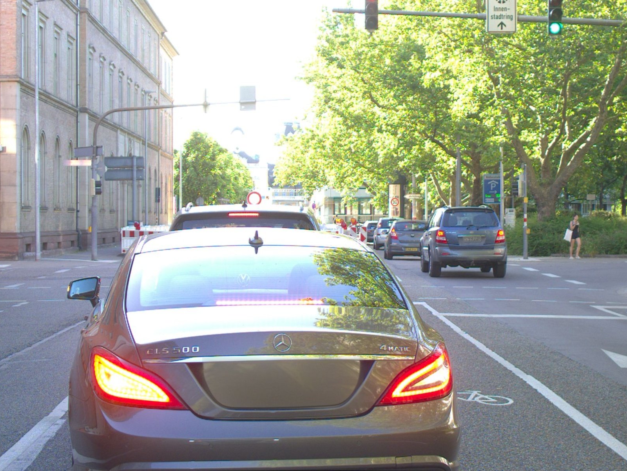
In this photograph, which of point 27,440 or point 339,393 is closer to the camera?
point 339,393

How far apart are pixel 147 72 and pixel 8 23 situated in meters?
29.3

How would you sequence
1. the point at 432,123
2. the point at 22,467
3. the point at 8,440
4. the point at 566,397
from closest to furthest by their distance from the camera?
the point at 22,467 → the point at 8,440 → the point at 566,397 → the point at 432,123

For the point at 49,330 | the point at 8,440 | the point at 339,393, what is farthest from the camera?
the point at 49,330

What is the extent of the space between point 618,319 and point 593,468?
12.8 metres

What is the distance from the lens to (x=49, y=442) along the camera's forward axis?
9.17 m

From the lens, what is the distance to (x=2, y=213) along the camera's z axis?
44332mm

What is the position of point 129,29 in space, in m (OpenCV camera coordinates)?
(-9.15, -10.15, 66.57)

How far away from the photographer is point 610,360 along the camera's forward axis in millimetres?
14561

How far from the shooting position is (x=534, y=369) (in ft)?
44.5

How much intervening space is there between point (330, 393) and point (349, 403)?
9 cm

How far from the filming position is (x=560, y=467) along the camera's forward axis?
27.1 feet

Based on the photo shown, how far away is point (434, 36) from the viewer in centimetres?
5596

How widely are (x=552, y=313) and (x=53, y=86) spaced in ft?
105

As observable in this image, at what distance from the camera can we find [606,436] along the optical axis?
945 centimetres

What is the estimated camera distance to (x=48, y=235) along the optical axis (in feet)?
155

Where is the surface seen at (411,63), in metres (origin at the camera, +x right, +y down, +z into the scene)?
(4.80, -8.38, 65.97)

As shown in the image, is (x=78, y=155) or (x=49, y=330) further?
(x=78, y=155)

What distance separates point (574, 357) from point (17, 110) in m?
32.4

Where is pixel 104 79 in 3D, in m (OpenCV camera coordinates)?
(-9.25, -6.85, 59.29)

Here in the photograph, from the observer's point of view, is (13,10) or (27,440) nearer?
(27,440)

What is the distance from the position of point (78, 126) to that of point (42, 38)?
299 inches

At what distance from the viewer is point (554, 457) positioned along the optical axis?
28.0 ft
